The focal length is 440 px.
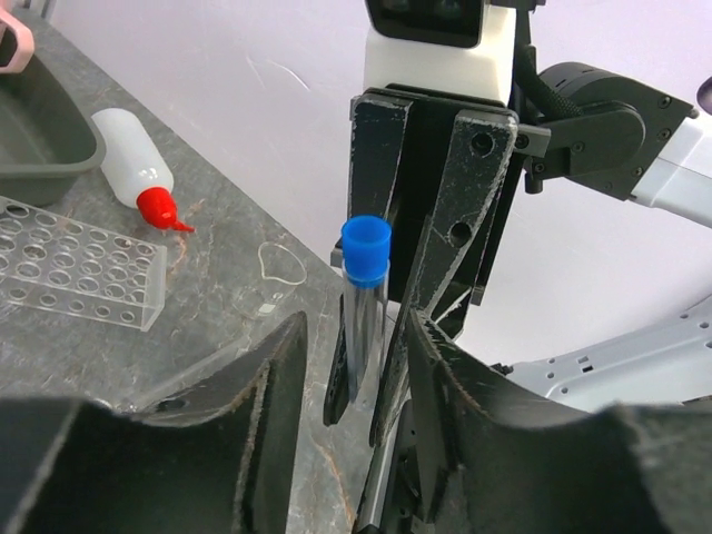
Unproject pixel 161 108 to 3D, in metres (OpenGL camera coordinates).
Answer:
(-0.301, 0.240, -0.649)

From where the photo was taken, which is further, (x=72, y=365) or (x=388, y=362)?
(x=72, y=365)

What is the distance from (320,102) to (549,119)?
1.450ft

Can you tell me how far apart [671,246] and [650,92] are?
47.2 cm

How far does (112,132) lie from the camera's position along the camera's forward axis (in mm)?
446

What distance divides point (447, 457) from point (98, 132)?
0.456 meters

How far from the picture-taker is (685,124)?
0.766 feet

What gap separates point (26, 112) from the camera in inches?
17.31

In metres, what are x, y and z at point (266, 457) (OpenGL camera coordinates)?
(-0.016, -0.032, -0.073)

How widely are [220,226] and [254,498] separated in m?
0.510

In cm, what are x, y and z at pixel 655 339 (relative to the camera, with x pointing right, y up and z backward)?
(23.5, -5.7, -34.6)

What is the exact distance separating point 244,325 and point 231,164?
0.315 meters

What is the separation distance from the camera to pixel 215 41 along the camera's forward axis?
602 millimetres

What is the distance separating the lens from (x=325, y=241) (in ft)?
2.267

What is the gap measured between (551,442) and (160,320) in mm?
403

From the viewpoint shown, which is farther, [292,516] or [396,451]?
[396,451]

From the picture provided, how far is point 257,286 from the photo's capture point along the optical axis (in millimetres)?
508

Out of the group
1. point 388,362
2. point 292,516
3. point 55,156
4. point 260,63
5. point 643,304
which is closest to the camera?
point 292,516

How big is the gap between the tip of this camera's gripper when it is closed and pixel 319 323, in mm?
396

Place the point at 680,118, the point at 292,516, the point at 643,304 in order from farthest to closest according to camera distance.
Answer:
the point at 643,304 → the point at 680,118 → the point at 292,516

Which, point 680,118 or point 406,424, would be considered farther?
point 406,424

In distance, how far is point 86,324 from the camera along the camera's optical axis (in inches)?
13.37

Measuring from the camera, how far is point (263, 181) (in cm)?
66.7

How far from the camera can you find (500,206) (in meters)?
0.188

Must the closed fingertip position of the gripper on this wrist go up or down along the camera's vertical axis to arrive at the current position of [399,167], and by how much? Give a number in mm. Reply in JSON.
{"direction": "up", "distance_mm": 57}

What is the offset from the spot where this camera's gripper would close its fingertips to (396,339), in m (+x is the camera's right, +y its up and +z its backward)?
(0.014, -0.007, -0.007)

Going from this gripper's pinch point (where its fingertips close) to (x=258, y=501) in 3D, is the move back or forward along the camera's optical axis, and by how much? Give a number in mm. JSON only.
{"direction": "back", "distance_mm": 81}
